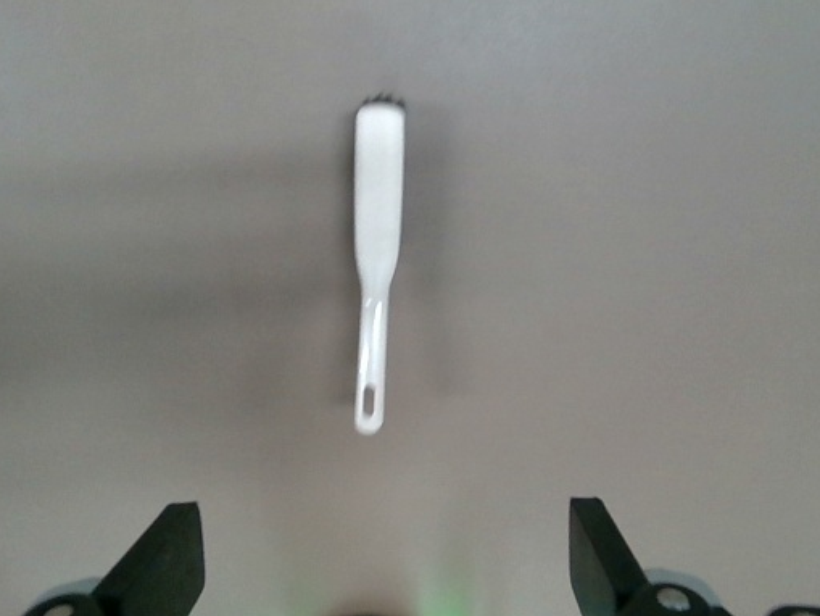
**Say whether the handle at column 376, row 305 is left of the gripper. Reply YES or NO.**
YES.

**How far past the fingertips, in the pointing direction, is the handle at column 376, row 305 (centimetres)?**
38.3 centimetres.

